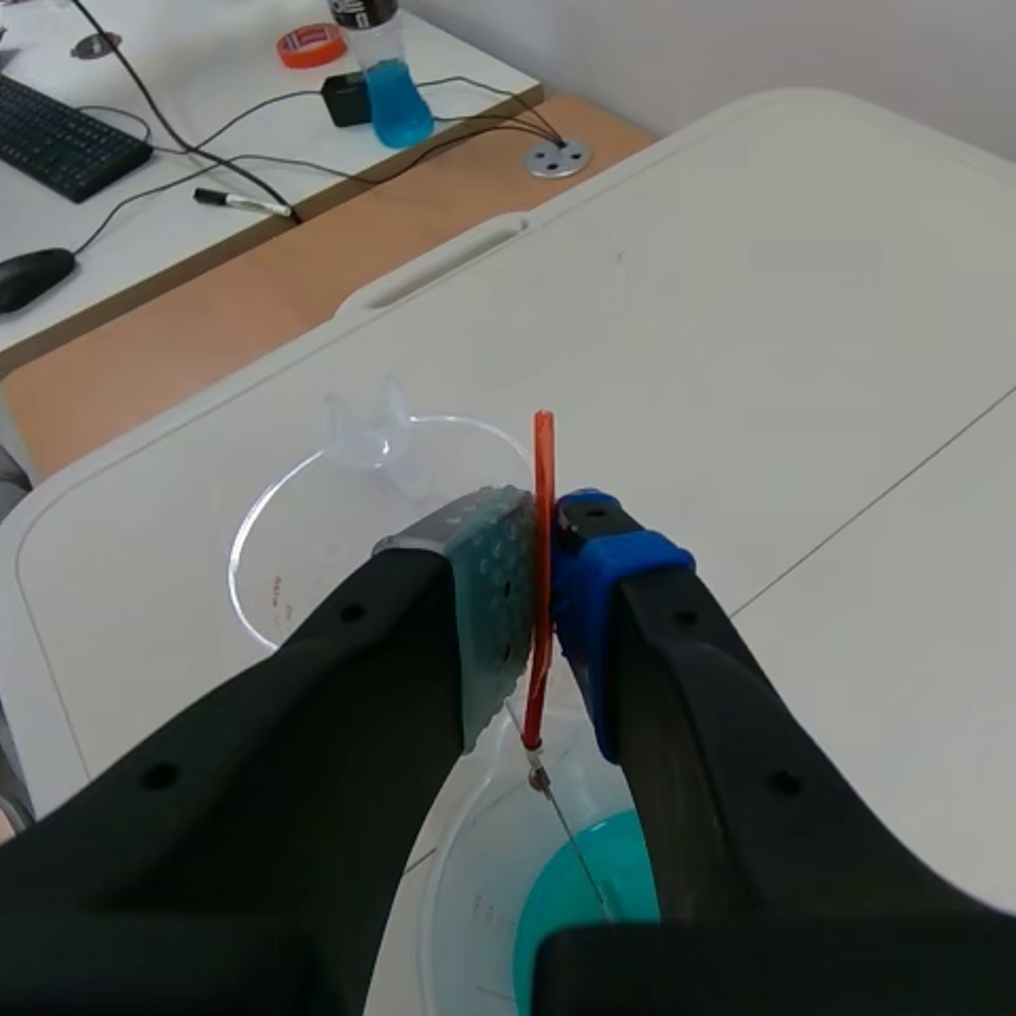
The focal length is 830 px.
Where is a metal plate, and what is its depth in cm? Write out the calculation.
Pixel: (549, 159)
Edges: (525, 164), (590, 154)
Span in pixels = sqrt((590 - 525)^2 + (164 - 154)^2) = 66 px
Actual span ≈ 7.3 cm
Distance = focal length * actual span / span in pixels = 830 * 7.3 / 66 = 91.8 cm
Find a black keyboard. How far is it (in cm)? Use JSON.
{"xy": [68, 149], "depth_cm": 102.2}
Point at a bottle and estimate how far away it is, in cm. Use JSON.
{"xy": [384, 47], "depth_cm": 89.6}
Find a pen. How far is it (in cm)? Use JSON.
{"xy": [204, 195], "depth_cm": 93.1}
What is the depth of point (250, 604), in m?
0.34
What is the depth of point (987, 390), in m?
0.37
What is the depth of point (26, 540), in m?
0.37
